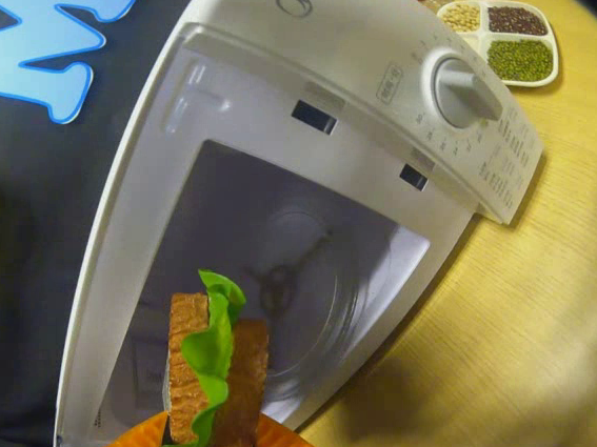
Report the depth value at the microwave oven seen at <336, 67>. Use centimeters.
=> The microwave oven seen at <336, 67> sits about 11.4 cm away.
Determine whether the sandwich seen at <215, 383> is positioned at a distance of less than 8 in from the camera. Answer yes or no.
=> Yes
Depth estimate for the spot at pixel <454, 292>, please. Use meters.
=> Depth: 0.250 m.
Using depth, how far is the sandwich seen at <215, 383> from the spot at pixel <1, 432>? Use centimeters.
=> roughly 89.0 cm
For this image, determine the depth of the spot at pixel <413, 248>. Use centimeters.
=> Close to 24.3 cm.
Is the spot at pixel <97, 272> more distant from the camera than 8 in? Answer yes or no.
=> No
